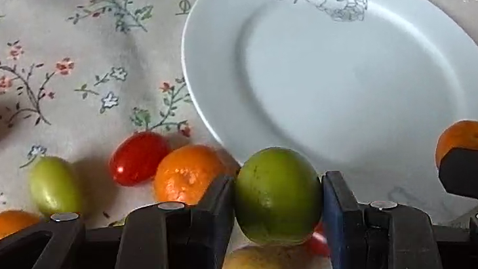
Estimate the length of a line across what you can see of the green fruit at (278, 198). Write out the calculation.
True size ≈ 3.0 cm
Edge pixels: (278, 147), (278, 247)
Size in pixels = 247 - 147 = 100 px
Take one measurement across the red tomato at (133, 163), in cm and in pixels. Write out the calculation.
True size ≈ 2.8 cm
Edge pixels: (120, 185), (154, 132)
Size in pixels = √((154 - 120)² + (185 - 132)²) = 63 px
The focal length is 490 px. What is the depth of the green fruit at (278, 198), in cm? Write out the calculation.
Depth = focal length · true size / size in pixels = 490 · 3.0 / 100 = 14.7 cm
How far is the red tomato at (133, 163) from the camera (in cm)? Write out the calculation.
Depth = focal length · true size / size in pixels = 490 · 2.8 / 63 = 21.8 cm
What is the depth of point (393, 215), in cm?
10.1
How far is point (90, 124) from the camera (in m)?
0.228
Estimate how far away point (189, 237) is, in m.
0.104
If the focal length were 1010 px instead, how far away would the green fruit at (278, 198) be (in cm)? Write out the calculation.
Depth = focal length · true size / size in pixels = 1010 · 3.0 / 100 = 30.3 cm
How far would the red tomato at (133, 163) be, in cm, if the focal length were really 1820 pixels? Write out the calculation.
Depth = focal length · true size / size in pixels = 1820 · 2.8 / 63 = 80.9 cm
